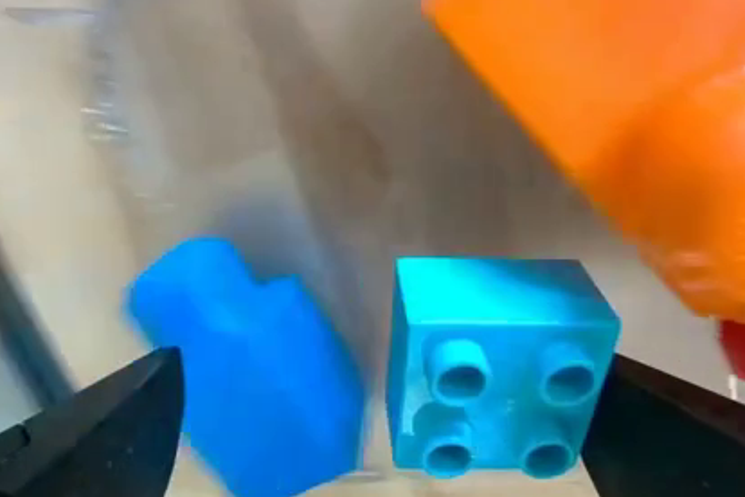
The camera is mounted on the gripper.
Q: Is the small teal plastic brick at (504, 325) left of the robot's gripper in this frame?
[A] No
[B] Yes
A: A
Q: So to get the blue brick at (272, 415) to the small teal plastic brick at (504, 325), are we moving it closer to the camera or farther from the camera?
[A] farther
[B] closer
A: B
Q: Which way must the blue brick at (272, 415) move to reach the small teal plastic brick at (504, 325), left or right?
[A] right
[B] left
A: A
